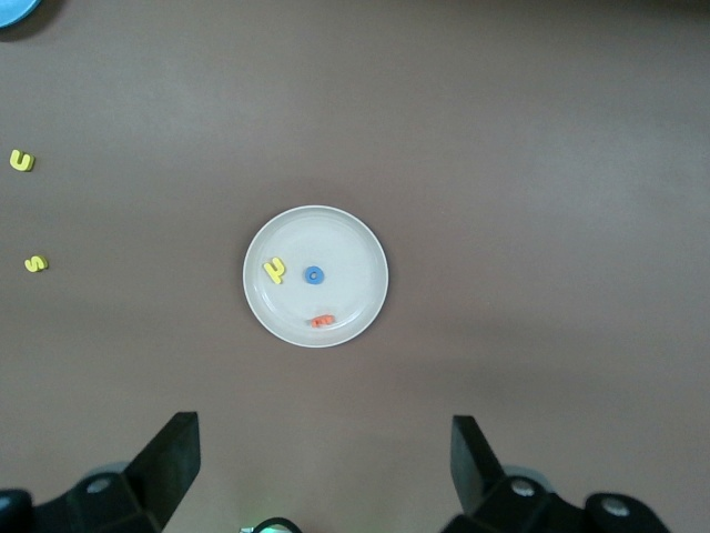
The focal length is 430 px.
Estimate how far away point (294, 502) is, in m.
0.676
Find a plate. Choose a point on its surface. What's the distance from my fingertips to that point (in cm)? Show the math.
Where the fingertips would meet: at (329, 424), depth ≈ 16.4 cm
Plate: at (316, 277), depth ≈ 60.5 cm
Forward = object depth - fingertip depth = 60.5 - 16.4 = 44.1 cm
Right of the fingertips ≈ -4.7 cm
Down from the fingertips ≈ -4.7 cm
Distance = sqrt(forward^2 + right^2 + down^2) = sqrt(44.1^2 + (-4.7)^2 + (-4.7)^2) = 44.6 cm
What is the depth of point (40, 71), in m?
0.560
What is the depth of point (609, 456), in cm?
67.1
